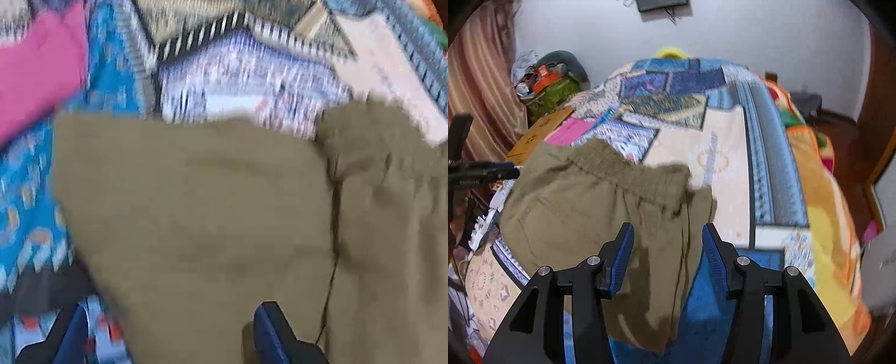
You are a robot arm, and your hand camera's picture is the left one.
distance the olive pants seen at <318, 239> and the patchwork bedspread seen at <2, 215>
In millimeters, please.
~186 mm
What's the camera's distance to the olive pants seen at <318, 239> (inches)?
~6.4 in
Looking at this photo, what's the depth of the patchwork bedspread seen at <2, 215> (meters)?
~0.202 m
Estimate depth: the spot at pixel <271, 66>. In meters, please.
~0.262 m
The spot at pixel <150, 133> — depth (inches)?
~6.9 in
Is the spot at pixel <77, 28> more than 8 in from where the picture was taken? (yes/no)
yes
